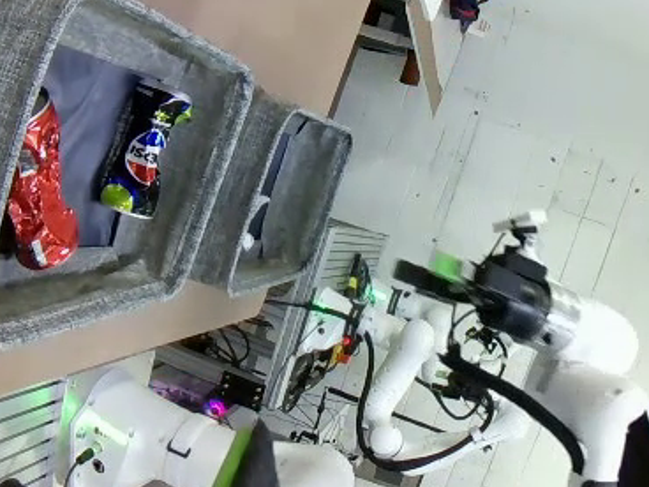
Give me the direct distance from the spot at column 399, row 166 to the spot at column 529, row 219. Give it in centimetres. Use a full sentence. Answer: The real-world distance between the spot at column 399, row 166 and the spot at column 529, row 219 is approximately 303.4 cm.
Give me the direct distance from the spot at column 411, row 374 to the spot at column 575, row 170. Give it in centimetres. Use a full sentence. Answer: The real-world distance between the spot at column 411, row 374 and the spot at column 575, row 170 is approximately 207.3 cm.
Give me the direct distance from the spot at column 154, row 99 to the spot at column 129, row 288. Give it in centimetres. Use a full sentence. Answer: The real-world distance between the spot at column 154, row 99 and the spot at column 129, row 288 is approximately 16.1 cm.
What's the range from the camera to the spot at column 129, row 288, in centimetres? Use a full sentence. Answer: Measured from the camera, the spot at column 129, row 288 is 53.8 cm away.
